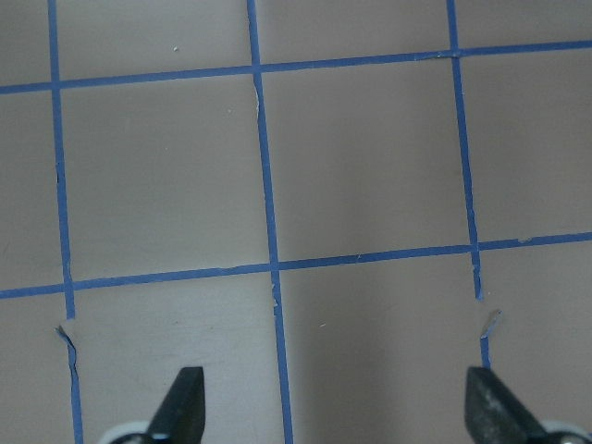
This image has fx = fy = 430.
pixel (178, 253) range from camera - 50 cm
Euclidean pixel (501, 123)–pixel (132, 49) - 46 cm
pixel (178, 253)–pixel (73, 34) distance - 29 cm
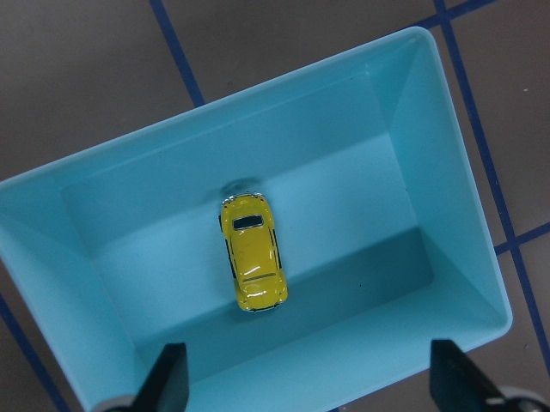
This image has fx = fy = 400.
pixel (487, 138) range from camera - 39 cm
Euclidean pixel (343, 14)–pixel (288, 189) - 17 cm
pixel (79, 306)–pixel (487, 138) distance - 40 cm
